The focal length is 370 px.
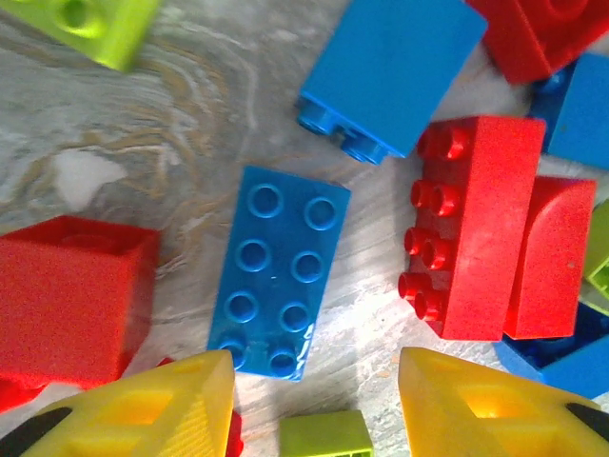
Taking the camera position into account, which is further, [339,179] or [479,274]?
[339,179]

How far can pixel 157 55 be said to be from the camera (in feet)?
0.37

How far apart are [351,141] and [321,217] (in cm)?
2.4

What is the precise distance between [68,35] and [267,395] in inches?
5.13

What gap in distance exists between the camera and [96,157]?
118mm

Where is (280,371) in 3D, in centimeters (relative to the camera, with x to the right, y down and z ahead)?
(-0.9, 4.6, 12.1)

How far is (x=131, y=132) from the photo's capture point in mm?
117

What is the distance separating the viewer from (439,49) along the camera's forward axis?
0.09 meters

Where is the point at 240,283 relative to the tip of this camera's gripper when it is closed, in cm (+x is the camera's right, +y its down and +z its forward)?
(-2.2, -1.9, 1.8)

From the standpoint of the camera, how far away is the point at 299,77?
0.389 ft

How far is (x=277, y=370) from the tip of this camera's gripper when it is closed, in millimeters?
33

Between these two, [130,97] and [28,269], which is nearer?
[28,269]

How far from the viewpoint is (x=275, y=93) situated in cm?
11.9

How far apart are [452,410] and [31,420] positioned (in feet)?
0.23

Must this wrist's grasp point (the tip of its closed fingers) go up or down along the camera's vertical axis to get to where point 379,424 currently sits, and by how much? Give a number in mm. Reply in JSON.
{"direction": "down", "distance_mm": 44}

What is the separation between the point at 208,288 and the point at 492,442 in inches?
3.92

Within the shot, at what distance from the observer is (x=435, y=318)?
11.1cm

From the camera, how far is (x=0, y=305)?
0.09 meters

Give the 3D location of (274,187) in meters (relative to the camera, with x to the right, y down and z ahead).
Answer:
(-0.010, -0.012, 0.104)

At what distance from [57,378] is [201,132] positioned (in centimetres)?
8.1

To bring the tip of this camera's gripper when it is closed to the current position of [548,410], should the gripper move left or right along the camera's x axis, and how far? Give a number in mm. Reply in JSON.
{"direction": "right", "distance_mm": 38}

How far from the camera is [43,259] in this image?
93 mm

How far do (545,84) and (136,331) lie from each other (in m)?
0.15

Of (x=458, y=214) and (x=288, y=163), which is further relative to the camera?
(x=288, y=163)

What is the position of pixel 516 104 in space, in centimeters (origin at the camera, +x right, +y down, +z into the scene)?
(7.1, -4.3, 12.7)
